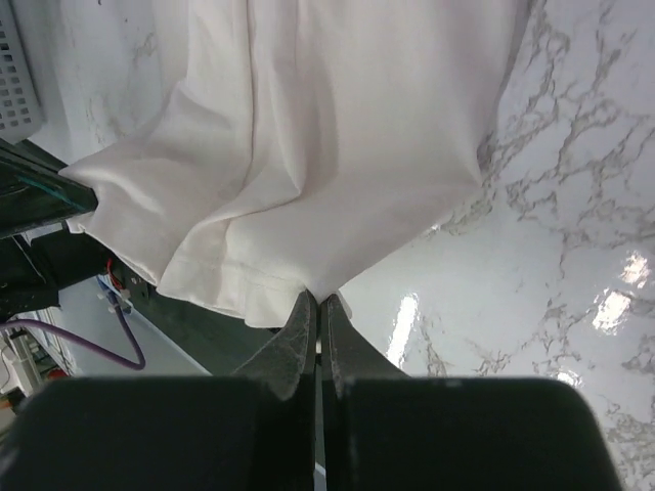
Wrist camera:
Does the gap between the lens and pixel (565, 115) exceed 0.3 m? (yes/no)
No.
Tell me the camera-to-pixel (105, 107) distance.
0.363 m.
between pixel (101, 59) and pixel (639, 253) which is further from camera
Pixel (101, 59).
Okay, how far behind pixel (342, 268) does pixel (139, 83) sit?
0.162 m.
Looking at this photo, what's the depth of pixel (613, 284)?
0.161 m.
